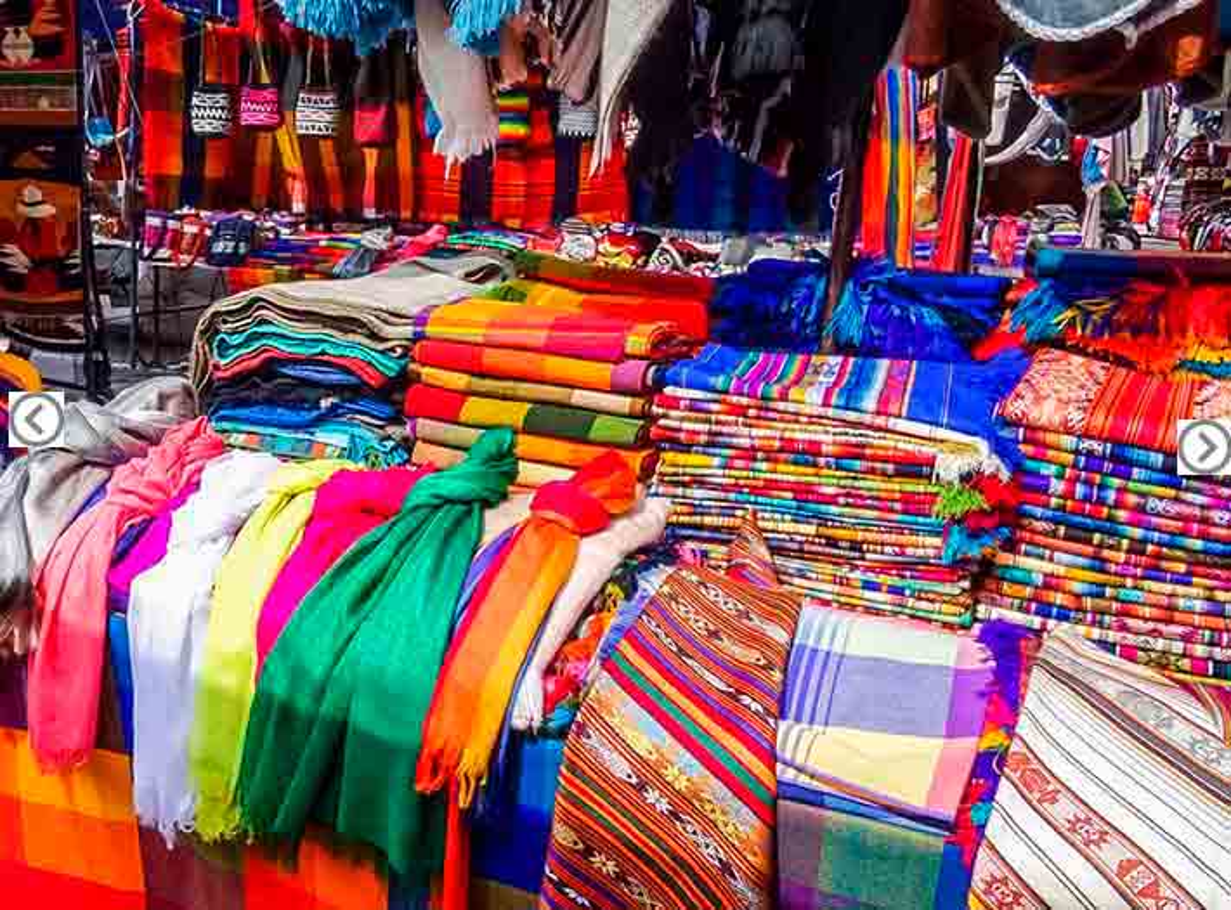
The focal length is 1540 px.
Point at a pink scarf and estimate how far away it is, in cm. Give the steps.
Position in the image: (87, 595)
Edges: (35, 754), (181, 425)
Size in pixels = sqrt((181 - 35)^2 + (754 - 425)^2) = 360 px
Physical size ≈ 50.0 cm
Depth = focal length * physical size / size in pixels = 1540 * 50.0 / 360 = 213.9 cm
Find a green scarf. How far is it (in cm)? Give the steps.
Position in the image: (371, 671)
Edges: (299, 838), (489, 432)
Size in pixels = sqrt((489 - 299)^2 + (838 - 432)^2) = 448 px
Physical size ≈ 57.5 cm
Depth = focal length * physical size / size in pixels = 1540 * 57.5 / 448 = 197.7 cm
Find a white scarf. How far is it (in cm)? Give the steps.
Position in the image: (181, 633)
Edges: (143, 824), (222, 456)
Size in pixels = sqrt((222 - 143)^2 + (824 - 456)^2) = 376 px
Physical size ≈ 51.0 cm
Depth = focal length * physical size / size in pixels = 1540 * 51.0 / 376 = 208.9 cm
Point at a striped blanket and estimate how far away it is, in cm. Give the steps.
Position in the image: (867, 390)
Edges: (673, 366), (992, 411)
Size in pixels = sqrt((992 - 673)^2 + (411 - 366)^2) = 322 px
Physical size ≈ 48.4 cm
Depth = focal length * physical size / size in pixels = 1540 * 48.4 / 322 = 231.5 cm
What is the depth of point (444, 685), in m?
1.925
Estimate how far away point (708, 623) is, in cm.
193.2
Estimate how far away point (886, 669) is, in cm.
186.2
